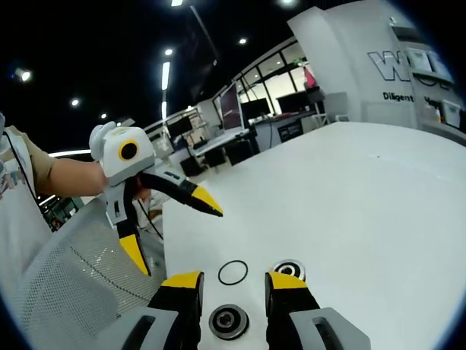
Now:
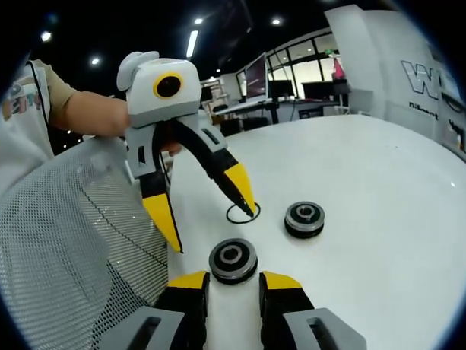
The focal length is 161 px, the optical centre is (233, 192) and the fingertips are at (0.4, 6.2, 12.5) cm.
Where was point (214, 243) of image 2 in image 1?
[211, 310]
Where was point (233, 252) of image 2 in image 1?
[227, 318]
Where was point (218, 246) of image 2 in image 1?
[214, 313]
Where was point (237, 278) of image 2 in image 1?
[233, 337]
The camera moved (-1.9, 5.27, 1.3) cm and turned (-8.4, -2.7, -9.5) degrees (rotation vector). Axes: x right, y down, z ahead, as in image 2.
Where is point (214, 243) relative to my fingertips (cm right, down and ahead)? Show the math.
Match in image 1: (211, 310)
Lens distortion: too large to triangulate
Depth by eye ≈ 16.9 cm
Right of the camera ≈ -2.1 cm
Down from the camera ≈ 5.6 cm
From the fingertips = (right, down, depth) - fingertips = (-2.1, 5.6, 16.9) - (0.4, 6.2, 12.5) = (-2.5, -0.6, 4.4) cm
Between the fingers? no
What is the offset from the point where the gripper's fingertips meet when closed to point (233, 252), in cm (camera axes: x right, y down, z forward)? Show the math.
Match in image 1: (227, 318)
Lens distortion: too large to triangulate
Depth by eye ≈ 13.1 cm
Right of the camera ≈ 0.0 cm
Down from the camera ≈ 5.1 cm
From the fingertips = (right, down, depth) - fingertips = (0.0, 5.1, 13.1) - (0.4, 6.2, 12.5) = (-0.4, -1.1, 0.6) cm
Between the fingers? maybe
